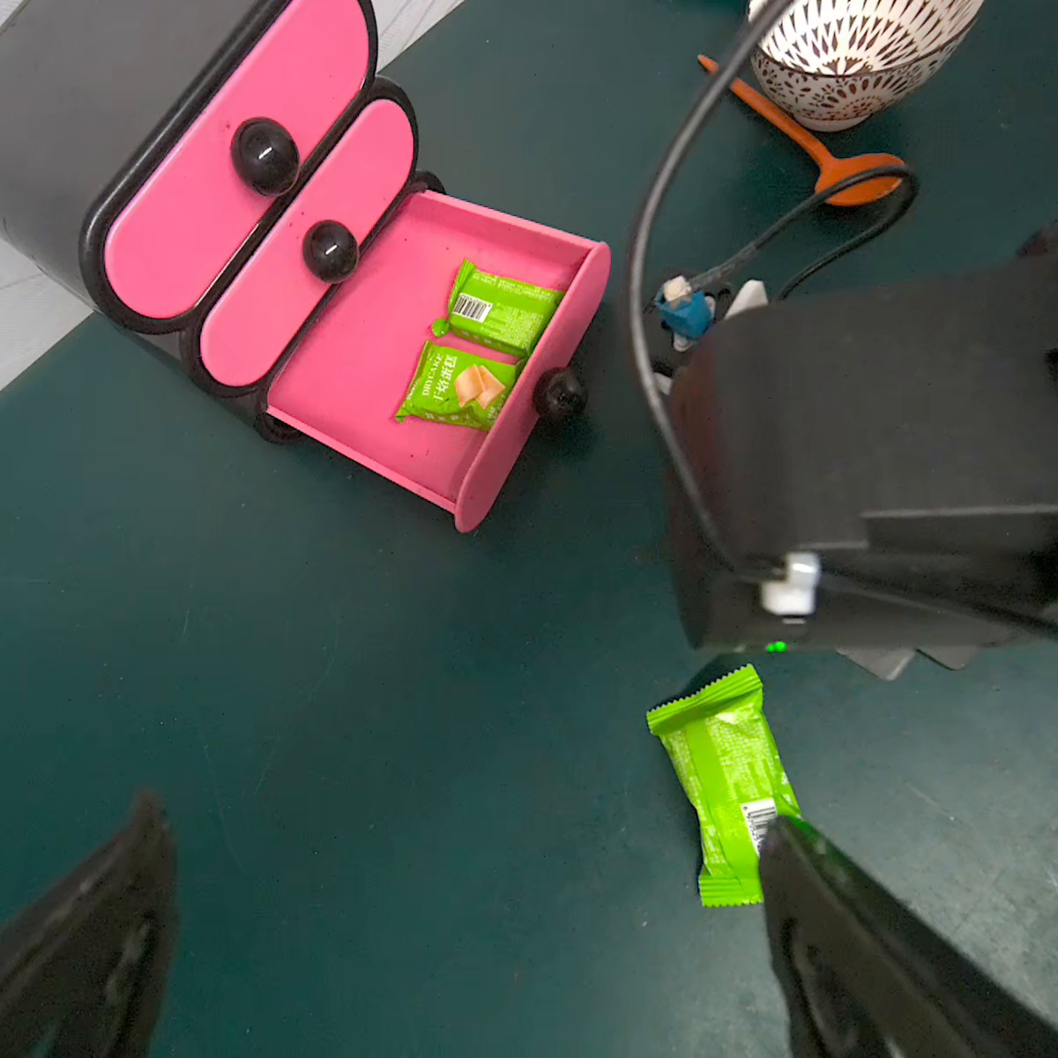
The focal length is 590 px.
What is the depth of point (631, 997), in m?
0.254
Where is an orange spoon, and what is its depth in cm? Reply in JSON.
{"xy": [834, 167], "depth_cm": 34.0}
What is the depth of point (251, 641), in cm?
36.5
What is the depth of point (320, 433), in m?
0.335
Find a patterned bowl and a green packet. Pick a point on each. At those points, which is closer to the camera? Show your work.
Patterned bowl: at (875, 34), depth: about 34.8 cm
Green packet: at (711, 729), depth: about 25.6 cm
Compare the depths: 25.6 < 34.8
Closer: green packet
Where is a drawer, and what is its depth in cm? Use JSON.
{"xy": [193, 214], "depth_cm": 26.9}
